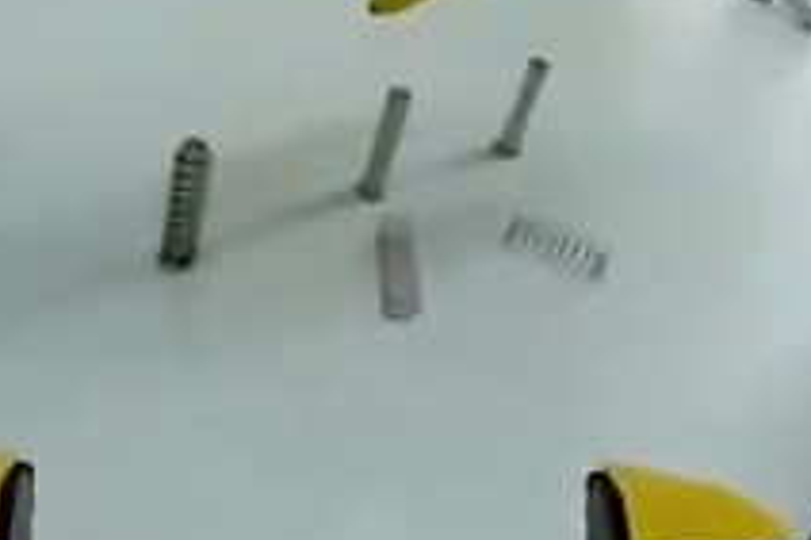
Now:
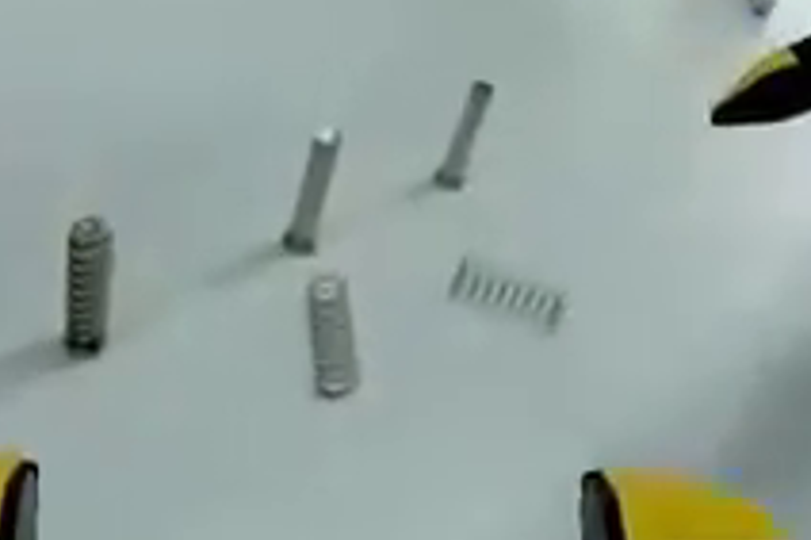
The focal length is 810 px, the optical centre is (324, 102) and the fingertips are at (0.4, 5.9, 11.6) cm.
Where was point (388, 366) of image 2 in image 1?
[447, 300]
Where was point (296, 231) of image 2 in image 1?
[367, 181]
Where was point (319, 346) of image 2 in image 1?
[386, 275]
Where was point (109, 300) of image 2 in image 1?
[203, 218]
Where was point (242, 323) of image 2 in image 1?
[317, 252]
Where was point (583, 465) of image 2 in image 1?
[597, 447]
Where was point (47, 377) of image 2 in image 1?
[137, 289]
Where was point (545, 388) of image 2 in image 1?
[587, 337]
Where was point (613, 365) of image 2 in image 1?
[650, 327]
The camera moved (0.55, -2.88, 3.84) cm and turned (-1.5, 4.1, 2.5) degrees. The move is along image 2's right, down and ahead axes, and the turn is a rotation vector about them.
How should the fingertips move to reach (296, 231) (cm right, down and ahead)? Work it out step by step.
Same point in image 1: (367, 181)
Lens distortion: small
With the camera's turn undone = (367, 181) rotated by (1.5, -4.1, -2.5) degrees = (312, 159)
Parallax in y = 159 - 231 = -72 px
Pixels from centre = 159 - 102 = 57 px
Depth = (focal length * move down - pixels from centre * move ahead) / parallax = (810 * (-2.88) - 57 * 3.84) / (-72) = (-2332.8 - 218.88) / (-72) = -2551.68 / (-72) = 35.4 cm
Right of the camera = (x - centre x) * depth / focal length = (296 - 324) * 35.4 / 810 = -1.2 cm
Down from the camera = (y - centre y) * depth / focal length = (231 - 102) * 35.4 / 810 = 5.6 cm
Offset = (right, down, depth) - fingertips = (-1.2, 5.6, 35.4) - (0.4, 5.9, 11.6) = (-1.6, -0.3, 23.8) cm
If I closed now, would that point be between the fingertips? no
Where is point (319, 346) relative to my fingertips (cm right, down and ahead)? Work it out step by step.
Same point in image 1: (386, 275)
Lens distortion: small
With the camera's turn undone = (386, 275) rotated by (1.5, -4.1, -2.5) degrees = (335, 251)
Parallax in y = 251 - 346 = -95 px
Pixels from centre = 251 - 102 = 149 px
Depth = (focal length * move down - pixels from centre * move ahead) / parallax = (810 * (-2.88) - 149 * 3.84) / (-95) = (-2332.8 - 572.16) / (-95) = -2904.96 / (-95) = 30.6 cm
Right of the camera ≈ -0.2 cm
Down from the camera ≈ 9.5 cm
Offset = (right, down, depth) - fingertips = (-0.2, 9.5, 30.6) - (0.4, 5.9, 11.6) = (-0.6, 3.6, 19.0) cm
If I closed now, would that point be between the fingertips? no
